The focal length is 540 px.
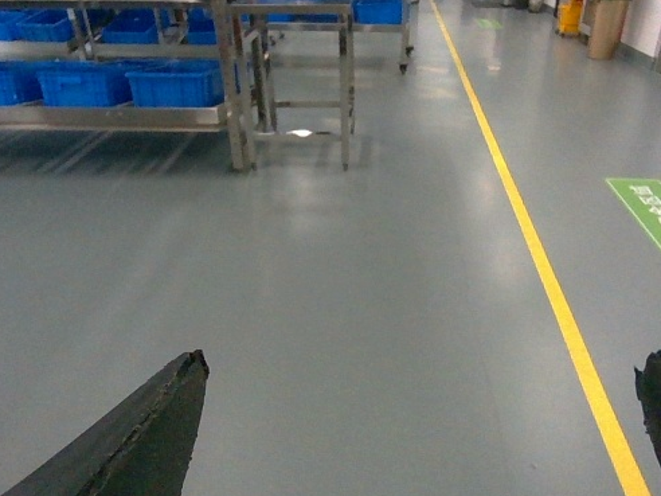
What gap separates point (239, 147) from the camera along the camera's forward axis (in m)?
2.673

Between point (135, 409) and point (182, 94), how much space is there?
254.7 cm

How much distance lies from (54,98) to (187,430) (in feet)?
9.309

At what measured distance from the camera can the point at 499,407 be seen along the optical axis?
1366mm

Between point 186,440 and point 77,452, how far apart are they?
0.021 meters

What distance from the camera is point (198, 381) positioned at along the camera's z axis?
0.099 meters

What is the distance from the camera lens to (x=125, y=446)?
2.97 inches

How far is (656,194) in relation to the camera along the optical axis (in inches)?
95.09

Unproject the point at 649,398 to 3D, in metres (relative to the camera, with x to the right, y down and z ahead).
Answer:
(0.057, 0.027, 0.093)

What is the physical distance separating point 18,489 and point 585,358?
1.653 meters

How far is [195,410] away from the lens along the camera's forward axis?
98mm

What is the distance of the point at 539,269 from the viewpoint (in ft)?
6.233

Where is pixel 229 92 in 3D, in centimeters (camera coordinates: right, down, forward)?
(-46.5, -72.0, 252.8)

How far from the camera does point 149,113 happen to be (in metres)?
2.474

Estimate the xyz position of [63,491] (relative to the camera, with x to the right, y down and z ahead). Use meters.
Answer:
(-0.032, 0.030, 0.068)

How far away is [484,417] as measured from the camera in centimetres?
134.3
